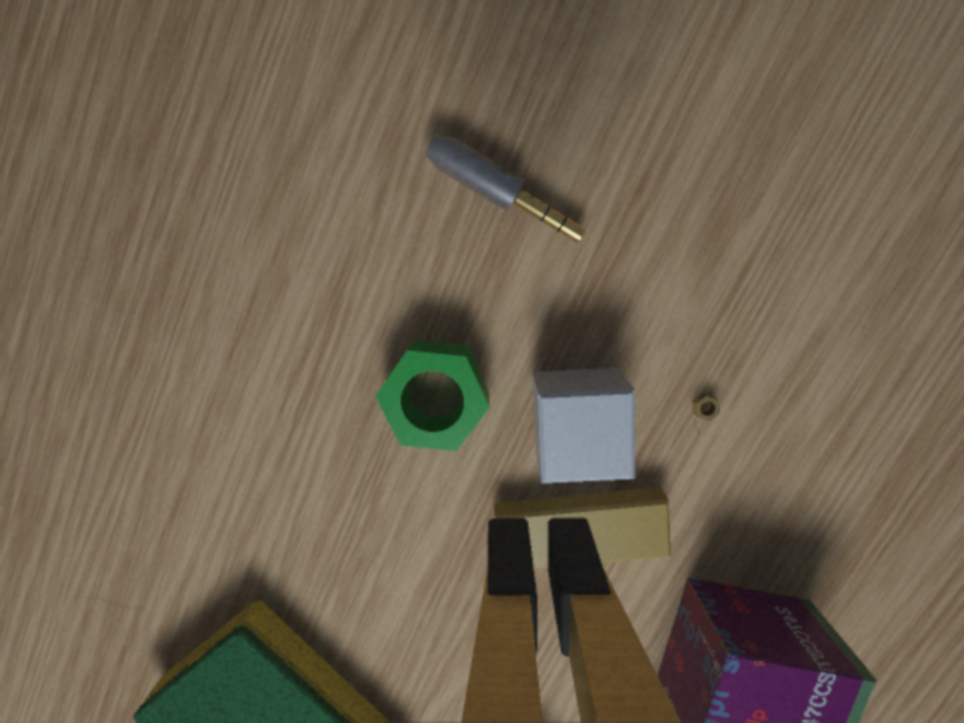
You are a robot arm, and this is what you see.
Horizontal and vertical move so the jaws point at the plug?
1.0 centimetres to the left and 9.0 centimetres up
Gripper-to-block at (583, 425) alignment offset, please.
2.2 centimetres to the right and 0.4 centimetres up
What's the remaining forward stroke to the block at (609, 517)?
9.6 centimetres
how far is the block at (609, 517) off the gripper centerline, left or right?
3.8 centimetres to the right
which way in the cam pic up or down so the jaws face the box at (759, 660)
down
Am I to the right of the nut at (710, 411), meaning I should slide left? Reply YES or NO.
NO
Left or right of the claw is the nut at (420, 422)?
left
